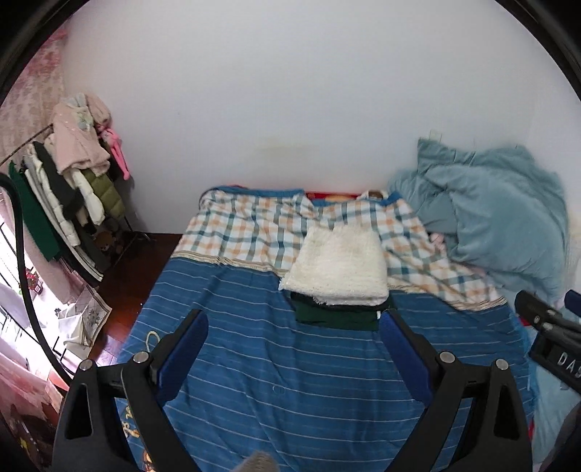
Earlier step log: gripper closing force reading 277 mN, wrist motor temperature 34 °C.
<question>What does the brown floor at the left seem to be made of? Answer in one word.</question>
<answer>Wood</answer>
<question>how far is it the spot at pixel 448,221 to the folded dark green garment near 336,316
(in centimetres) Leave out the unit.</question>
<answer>61.4</answer>
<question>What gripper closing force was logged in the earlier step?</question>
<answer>The logged gripper closing force was 277 mN.</answer>
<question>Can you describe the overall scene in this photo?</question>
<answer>A bed with a blue covering and a plaid section near its head stands against a plain white wall, with folded fabric items stacked on it. Clothes hang on a rack at the left, and a large light-blue bundle of fabric sits at the right. Black gripper parts are visible in the lower corners.</answer>
